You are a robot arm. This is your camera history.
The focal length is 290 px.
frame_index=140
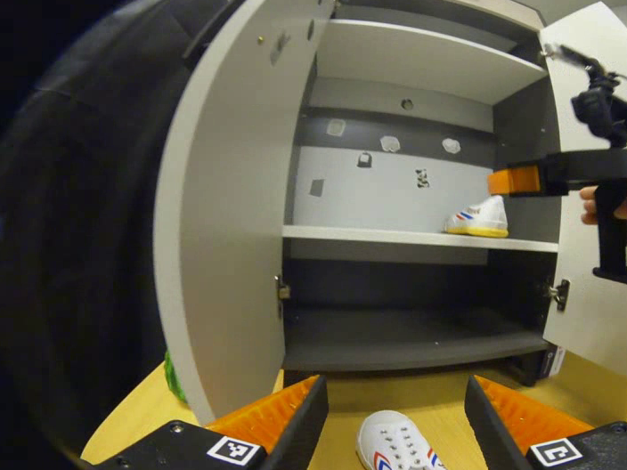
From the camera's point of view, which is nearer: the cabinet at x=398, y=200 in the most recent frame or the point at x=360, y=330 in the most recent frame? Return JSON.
{"value": "point at x=360, y=330 in the most recent frame"}

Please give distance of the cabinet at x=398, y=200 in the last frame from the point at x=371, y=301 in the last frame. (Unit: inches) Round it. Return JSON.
{"value_in": 10}

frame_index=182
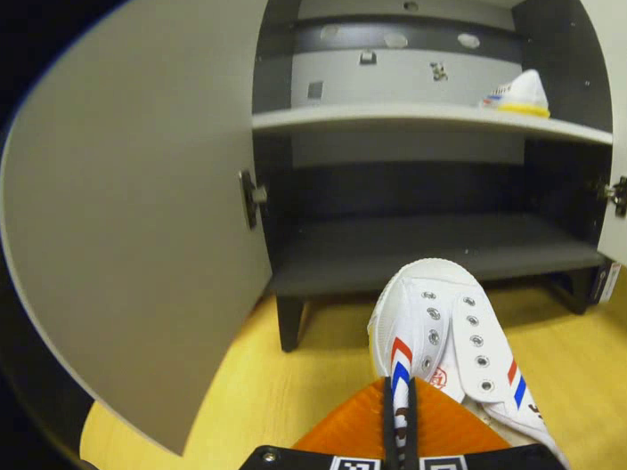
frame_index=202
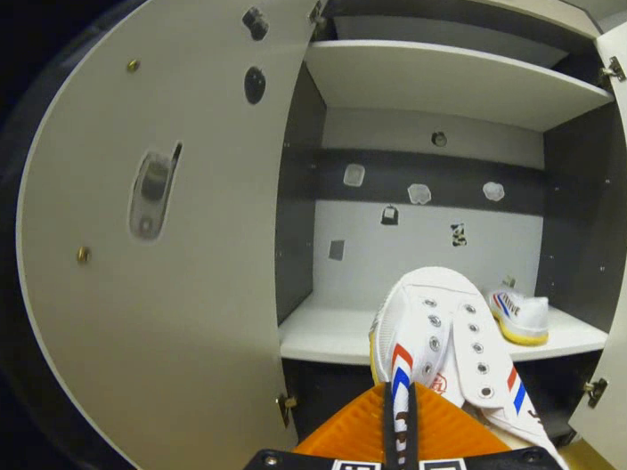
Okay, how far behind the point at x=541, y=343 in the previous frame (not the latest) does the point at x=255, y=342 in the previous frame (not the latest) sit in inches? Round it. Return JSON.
{"value_in": 5}

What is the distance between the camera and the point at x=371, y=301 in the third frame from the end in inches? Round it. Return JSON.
{"value_in": 23}

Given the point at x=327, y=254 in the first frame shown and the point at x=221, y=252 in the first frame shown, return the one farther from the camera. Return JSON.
{"value": "point at x=327, y=254 in the first frame shown"}

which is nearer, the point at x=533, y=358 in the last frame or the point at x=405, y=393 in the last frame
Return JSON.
{"value": "point at x=405, y=393 in the last frame"}

